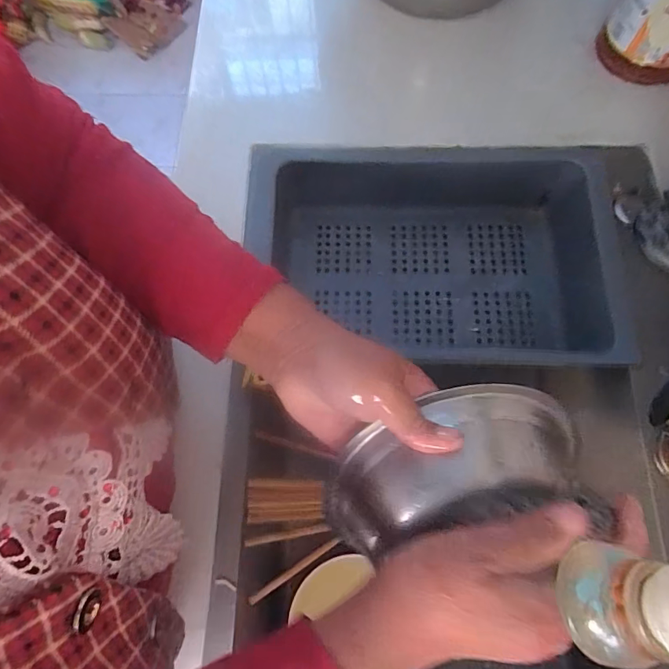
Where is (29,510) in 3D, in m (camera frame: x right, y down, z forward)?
(-0.135, 0.078, 0.194)

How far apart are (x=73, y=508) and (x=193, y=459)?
190 mm

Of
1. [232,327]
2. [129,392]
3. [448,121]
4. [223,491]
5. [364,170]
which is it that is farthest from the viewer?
[448,121]

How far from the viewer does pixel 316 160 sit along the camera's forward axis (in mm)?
500

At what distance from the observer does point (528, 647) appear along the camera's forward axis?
0.206m

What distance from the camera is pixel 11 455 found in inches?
7.38

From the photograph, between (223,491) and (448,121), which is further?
(448,121)

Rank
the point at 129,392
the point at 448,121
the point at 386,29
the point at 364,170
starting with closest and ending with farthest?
the point at 129,392
the point at 364,170
the point at 386,29
the point at 448,121

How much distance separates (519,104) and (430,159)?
0.927 feet

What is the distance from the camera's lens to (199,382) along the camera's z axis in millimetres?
402

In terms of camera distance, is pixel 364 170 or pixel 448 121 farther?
pixel 448 121

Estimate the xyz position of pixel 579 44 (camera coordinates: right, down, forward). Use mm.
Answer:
(306, -362, 548)

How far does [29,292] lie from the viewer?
0.171 m

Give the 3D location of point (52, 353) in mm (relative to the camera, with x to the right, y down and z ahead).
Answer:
(-118, 8, 184)

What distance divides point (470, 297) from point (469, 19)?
1.212 feet

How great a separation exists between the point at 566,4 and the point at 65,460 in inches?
27.99

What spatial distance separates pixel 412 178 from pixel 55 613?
49.6 cm

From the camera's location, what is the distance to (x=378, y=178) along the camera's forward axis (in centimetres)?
52.1

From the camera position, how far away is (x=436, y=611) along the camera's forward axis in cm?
20.9

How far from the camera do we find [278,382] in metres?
0.288

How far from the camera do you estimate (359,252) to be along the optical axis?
0.556 metres

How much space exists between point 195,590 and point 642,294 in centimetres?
49.4

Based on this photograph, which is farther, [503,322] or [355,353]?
[503,322]
